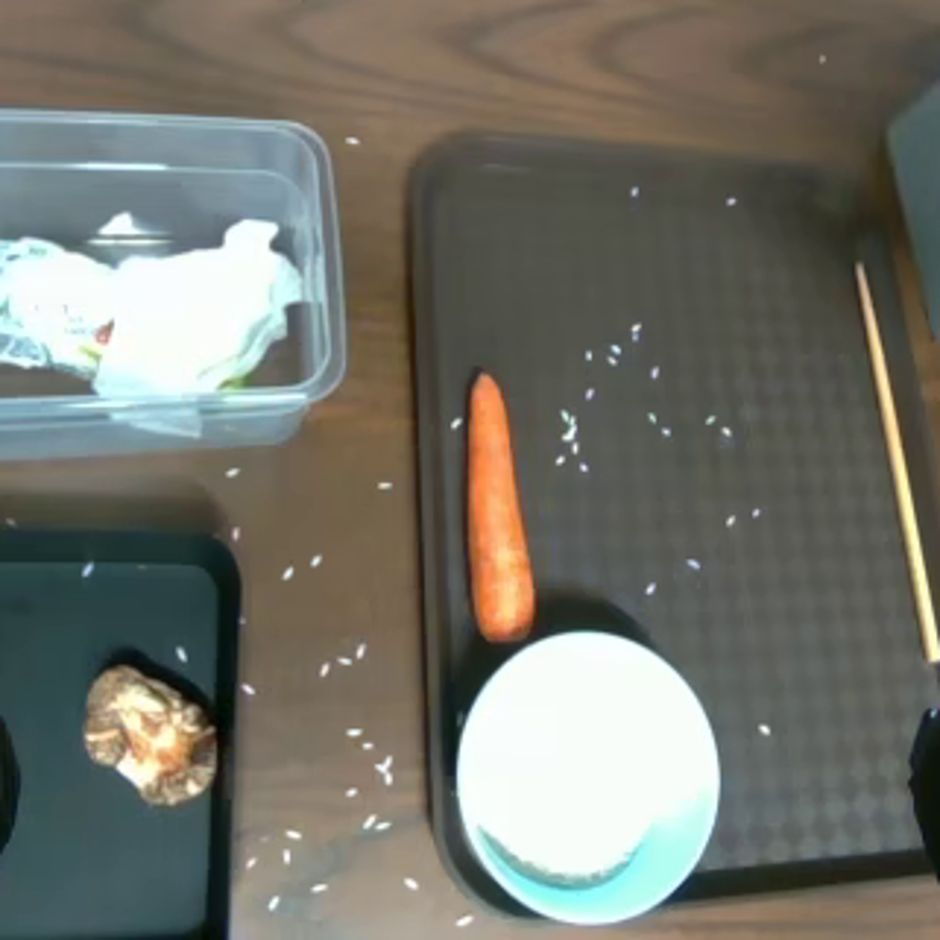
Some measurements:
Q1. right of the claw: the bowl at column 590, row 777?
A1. yep

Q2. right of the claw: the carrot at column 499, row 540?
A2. yep

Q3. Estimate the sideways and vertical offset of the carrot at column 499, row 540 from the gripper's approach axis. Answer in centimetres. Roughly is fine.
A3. right 1 centimetre, down 19 centimetres

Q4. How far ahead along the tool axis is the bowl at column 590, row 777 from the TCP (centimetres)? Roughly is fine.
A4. roughly 25 centimetres

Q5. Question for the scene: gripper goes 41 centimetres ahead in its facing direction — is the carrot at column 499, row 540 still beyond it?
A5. nope

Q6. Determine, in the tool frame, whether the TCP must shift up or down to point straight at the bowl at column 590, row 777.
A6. down

